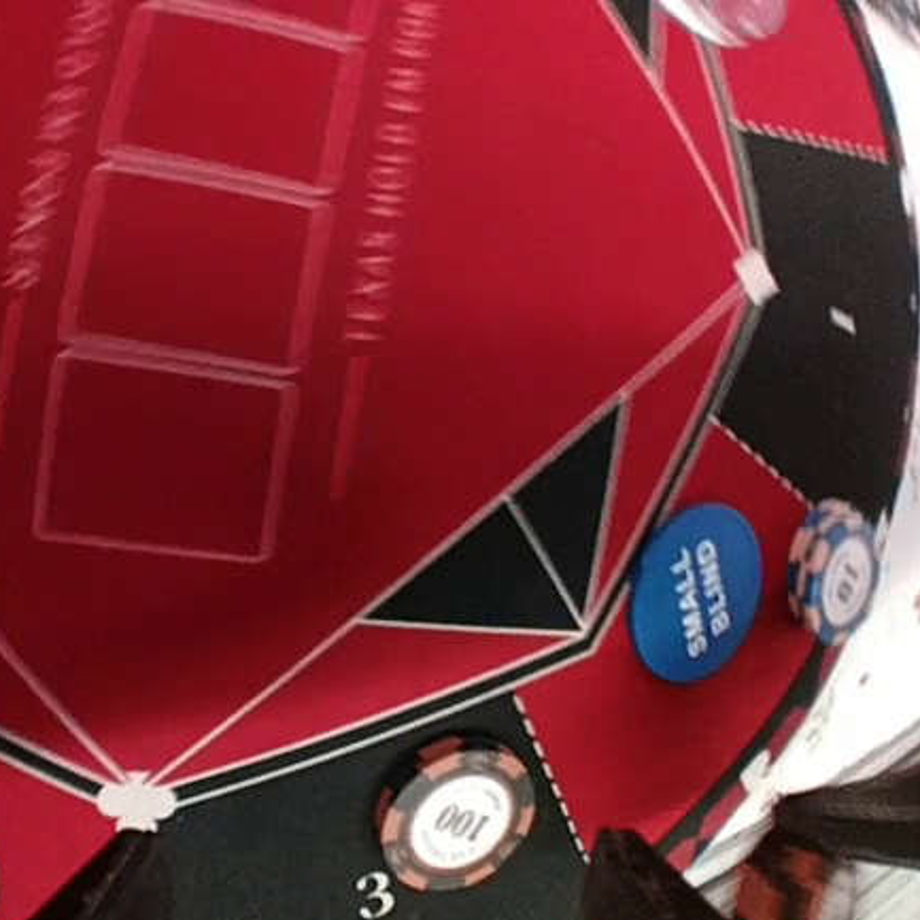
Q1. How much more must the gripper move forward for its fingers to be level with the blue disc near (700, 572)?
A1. approximately 8.9cm

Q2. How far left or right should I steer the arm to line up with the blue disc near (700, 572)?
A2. right by 8.5cm

